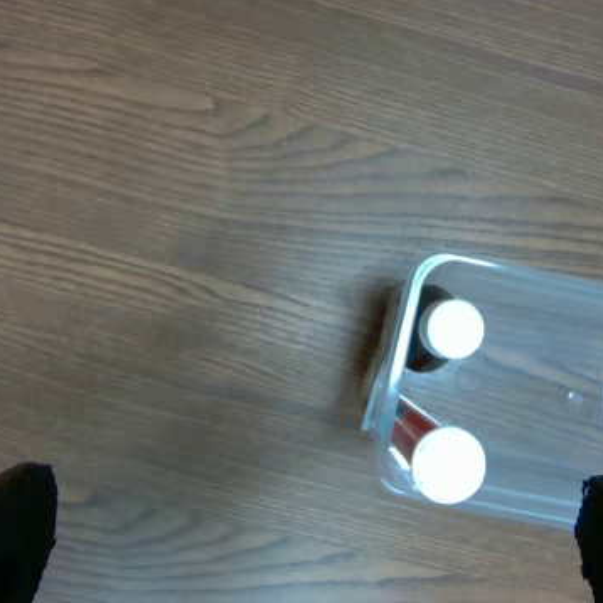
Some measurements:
### Is a gripper opening of 2 in too small to fit around the white cap at (450, 453)? (yes/no)
No

### Tell me which way the white cap at (450, 453) should move sideways to be centred in the frame.
left

